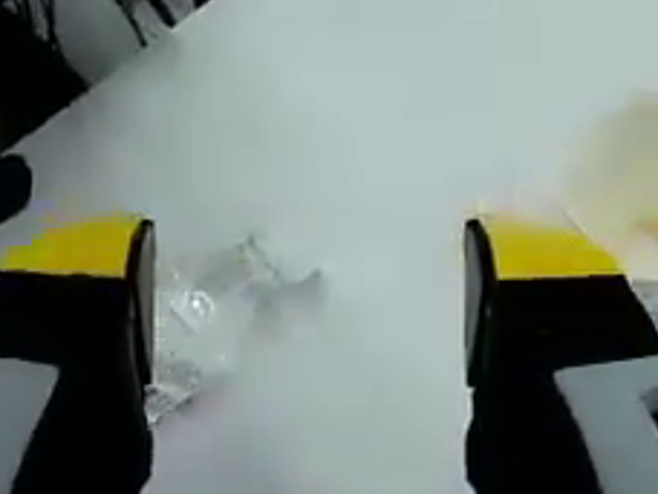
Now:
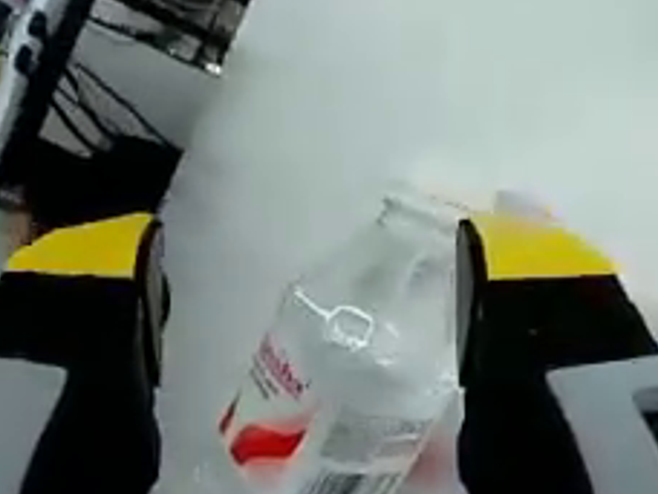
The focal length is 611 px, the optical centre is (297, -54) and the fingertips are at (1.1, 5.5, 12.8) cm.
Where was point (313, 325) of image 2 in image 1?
[172, 294]
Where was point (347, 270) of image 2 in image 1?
[197, 267]
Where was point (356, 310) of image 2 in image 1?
[203, 297]
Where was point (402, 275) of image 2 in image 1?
[237, 289]
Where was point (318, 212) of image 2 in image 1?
[183, 206]
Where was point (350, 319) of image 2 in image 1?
[198, 303]
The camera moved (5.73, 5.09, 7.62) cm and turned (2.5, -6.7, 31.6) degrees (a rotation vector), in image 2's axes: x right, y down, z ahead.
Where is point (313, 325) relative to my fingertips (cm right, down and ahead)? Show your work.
Match in image 1: (172, 294)
Lens distortion: too large to triangulate
Estimated depth ≈ 14.7 cm
Right of the camera ≈ 0.4 cm
Down from the camera ≈ 10.6 cm
Offset = (right, down, depth) − fingertips = (0.4, 10.6, 14.7) − (1.1, 5.5, 12.8) = (-0.7, 5.1, 1.9) cm
Would closing now pinch that exact spot? no
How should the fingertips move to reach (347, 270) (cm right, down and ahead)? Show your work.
Match in image 1: (197, 267)
Lens distortion: too large to triangulate
Estimated depth ≈ 15.9 cm
Right of the camera ≈ 1.5 cm
Down from the camera ≈ 9.4 cm
Offset = (right, down, depth) − fingertips = (1.5, 9.4, 15.9) − (1.1, 5.5, 12.8) = (0.4, 3.9, 3.1) cm
Would closing now pinch that exact spot? no
